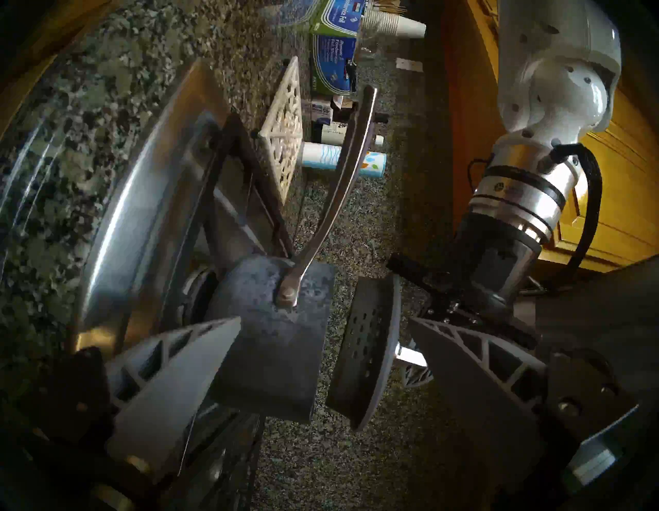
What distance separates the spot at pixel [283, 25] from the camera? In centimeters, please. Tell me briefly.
The range from the camera to the spot at pixel [283, 25] is 30.8 centimeters.
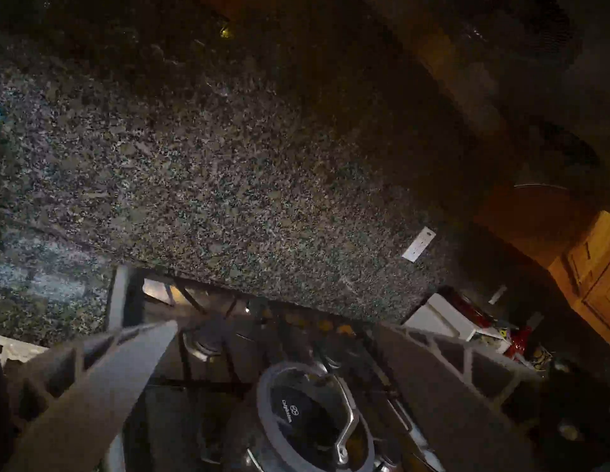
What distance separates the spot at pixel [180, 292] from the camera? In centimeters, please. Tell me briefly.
The range from the camera to the spot at pixel [180, 292] is 52.1 centimeters.
